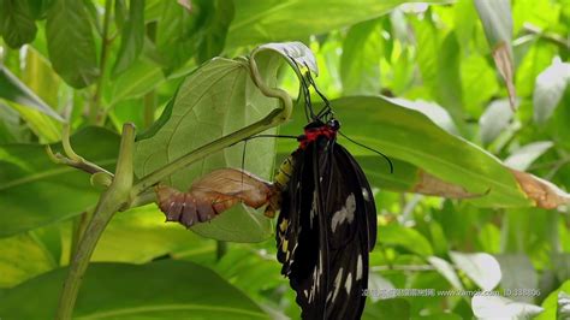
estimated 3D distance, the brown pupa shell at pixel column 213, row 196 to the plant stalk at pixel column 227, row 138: 2.1 cm
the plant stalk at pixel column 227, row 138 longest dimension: 6.3 cm
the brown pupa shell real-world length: 4.0 cm
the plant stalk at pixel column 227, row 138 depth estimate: 43.8 cm
